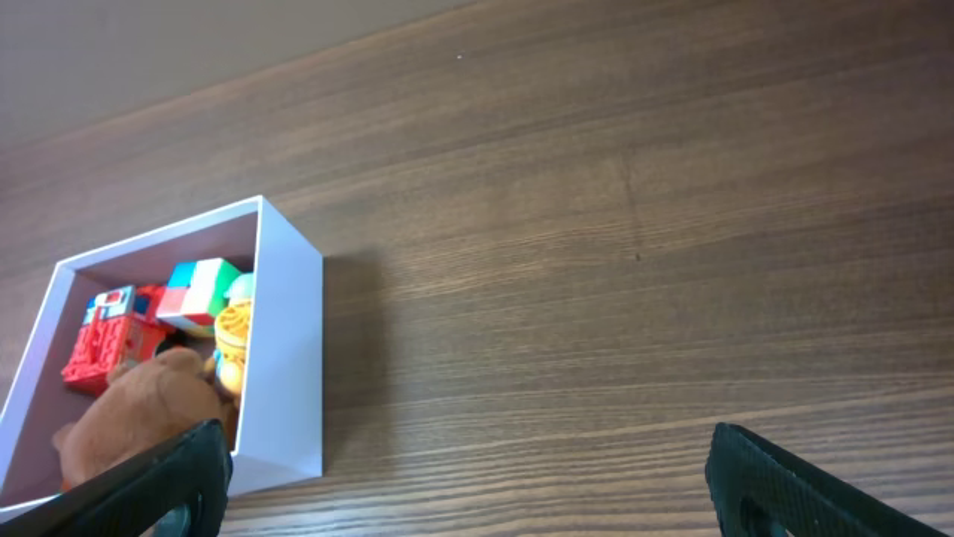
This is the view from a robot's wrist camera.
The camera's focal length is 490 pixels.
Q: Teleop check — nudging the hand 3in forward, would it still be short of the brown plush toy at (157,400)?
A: yes
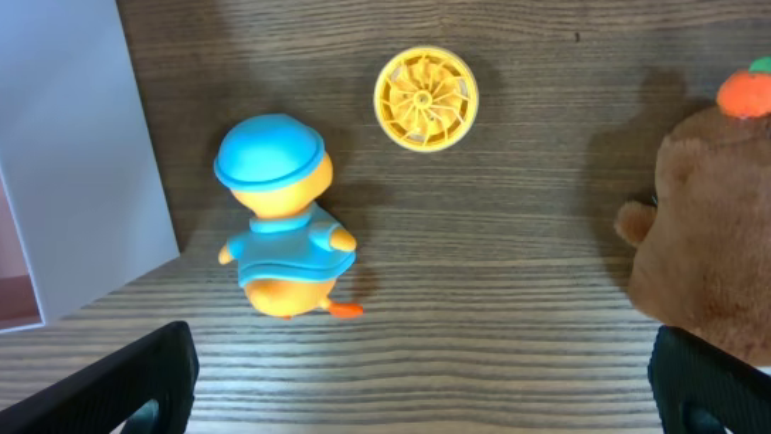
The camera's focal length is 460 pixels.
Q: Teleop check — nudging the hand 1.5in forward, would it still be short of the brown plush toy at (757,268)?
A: yes
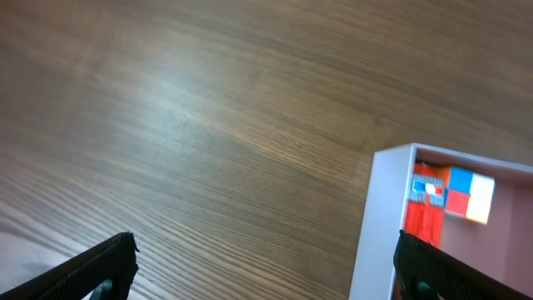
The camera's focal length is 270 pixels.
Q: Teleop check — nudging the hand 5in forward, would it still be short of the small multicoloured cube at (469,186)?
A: yes
